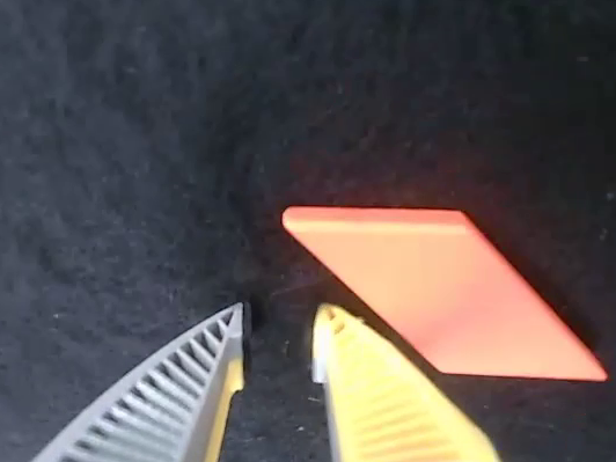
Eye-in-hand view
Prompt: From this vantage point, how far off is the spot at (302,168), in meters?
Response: 0.113

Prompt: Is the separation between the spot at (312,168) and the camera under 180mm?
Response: yes

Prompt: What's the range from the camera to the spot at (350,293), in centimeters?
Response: 13.5

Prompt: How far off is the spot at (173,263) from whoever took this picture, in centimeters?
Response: 13.1

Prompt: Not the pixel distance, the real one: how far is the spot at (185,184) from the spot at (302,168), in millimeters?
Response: 26

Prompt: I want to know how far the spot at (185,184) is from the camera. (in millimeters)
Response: 116

